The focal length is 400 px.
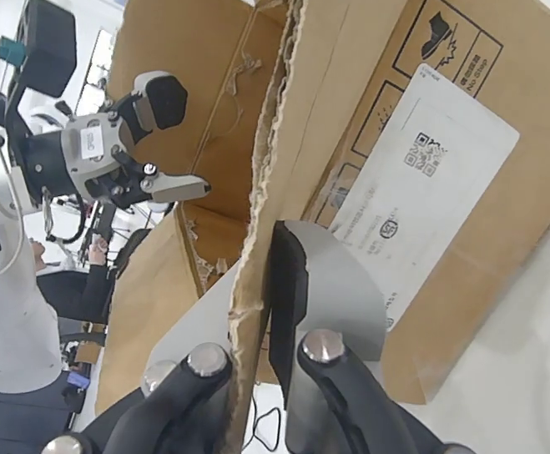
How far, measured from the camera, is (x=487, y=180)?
0.202 m

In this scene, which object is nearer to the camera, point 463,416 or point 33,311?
point 463,416

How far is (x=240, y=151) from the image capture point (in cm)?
47.7

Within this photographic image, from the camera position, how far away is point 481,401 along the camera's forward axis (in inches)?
9.71

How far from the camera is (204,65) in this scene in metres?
0.441

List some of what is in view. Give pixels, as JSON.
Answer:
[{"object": "white sticker", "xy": [419, 182]}]

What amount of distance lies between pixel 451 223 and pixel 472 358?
113mm

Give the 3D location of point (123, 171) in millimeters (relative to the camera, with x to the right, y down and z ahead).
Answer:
(-130, -46, 338)

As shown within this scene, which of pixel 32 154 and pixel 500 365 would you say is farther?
pixel 32 154

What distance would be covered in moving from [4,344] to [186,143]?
33.2cm

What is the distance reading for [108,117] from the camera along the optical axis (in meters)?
0.352

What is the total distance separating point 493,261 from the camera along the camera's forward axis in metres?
0.237

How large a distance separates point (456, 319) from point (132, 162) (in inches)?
10.69

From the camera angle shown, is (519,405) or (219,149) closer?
(519,405)

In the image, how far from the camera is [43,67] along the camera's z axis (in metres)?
0.262

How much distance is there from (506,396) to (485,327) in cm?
4.6

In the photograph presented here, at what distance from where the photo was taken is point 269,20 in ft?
1.416

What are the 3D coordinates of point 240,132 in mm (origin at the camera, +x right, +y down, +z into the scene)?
(-44, -108, 470)
